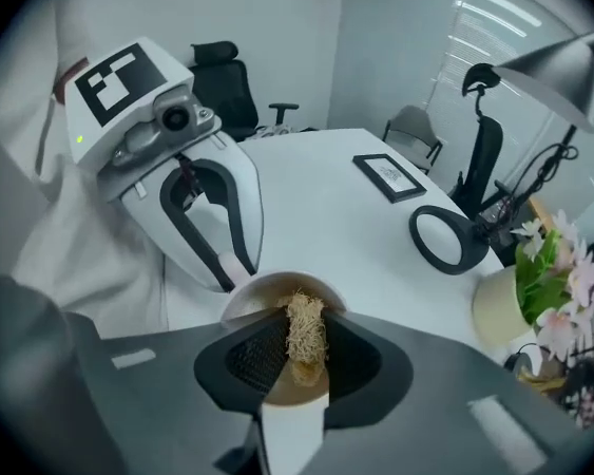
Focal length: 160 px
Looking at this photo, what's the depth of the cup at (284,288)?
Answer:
0.106 m.
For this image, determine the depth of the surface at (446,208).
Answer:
0.269 m.
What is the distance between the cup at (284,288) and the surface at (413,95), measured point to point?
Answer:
1.950 m.
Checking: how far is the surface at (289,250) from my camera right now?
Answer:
0.215 m.
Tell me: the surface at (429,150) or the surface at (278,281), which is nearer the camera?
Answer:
The surface at (278,281).
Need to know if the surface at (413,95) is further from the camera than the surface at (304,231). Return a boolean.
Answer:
True
